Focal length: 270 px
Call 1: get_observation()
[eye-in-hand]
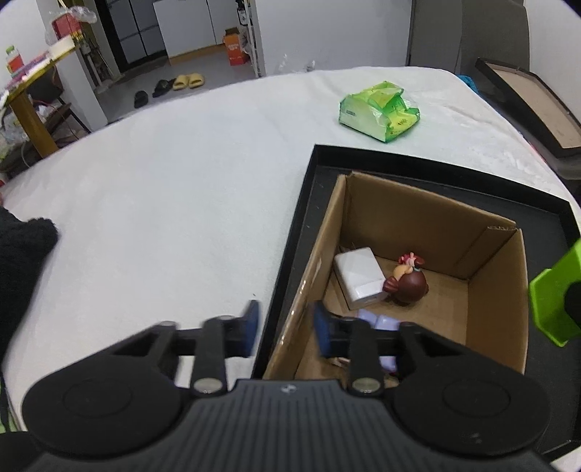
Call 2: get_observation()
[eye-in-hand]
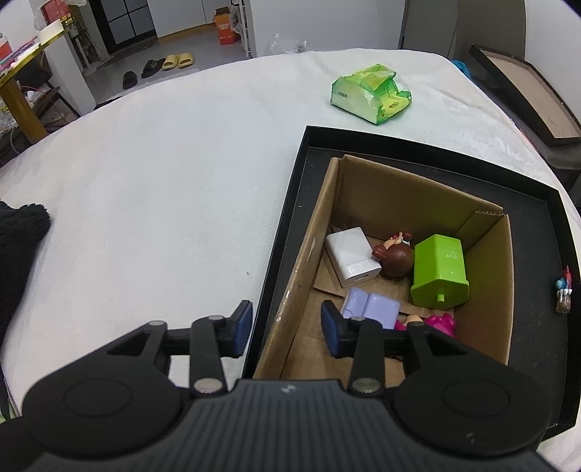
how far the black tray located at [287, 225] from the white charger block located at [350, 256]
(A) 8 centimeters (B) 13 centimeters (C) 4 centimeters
(A) 8 centimeters
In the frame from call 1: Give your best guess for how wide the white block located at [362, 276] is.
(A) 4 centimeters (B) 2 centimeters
(A) 4 centimeters
